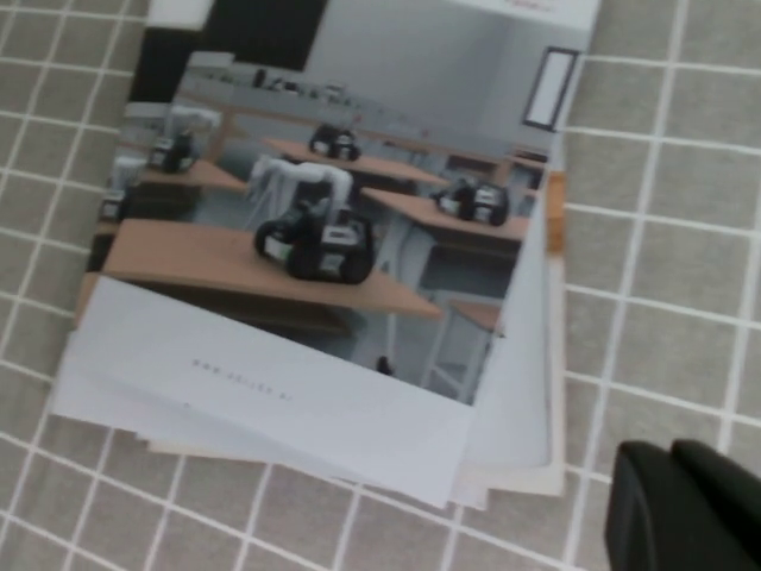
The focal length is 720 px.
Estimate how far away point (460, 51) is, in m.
0.38
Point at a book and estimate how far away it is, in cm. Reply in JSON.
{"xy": [324, 280], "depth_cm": 35.8}
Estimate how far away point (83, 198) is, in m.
0.44
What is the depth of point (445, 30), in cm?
38.2
